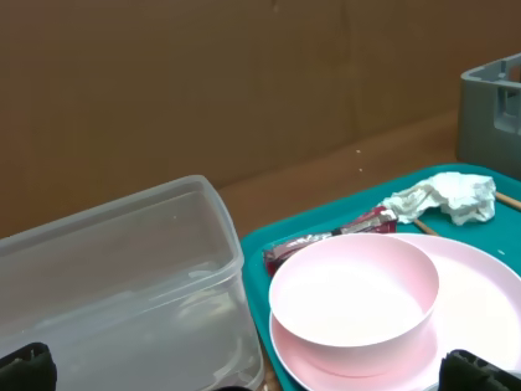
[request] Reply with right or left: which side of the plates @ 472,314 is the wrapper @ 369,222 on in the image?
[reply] left
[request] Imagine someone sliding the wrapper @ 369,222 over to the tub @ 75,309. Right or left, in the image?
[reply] left
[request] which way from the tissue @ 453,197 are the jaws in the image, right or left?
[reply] left
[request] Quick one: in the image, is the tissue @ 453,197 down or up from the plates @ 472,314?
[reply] up
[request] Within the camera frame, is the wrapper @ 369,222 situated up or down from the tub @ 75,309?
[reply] up
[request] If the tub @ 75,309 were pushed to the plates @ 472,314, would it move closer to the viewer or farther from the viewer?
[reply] closer
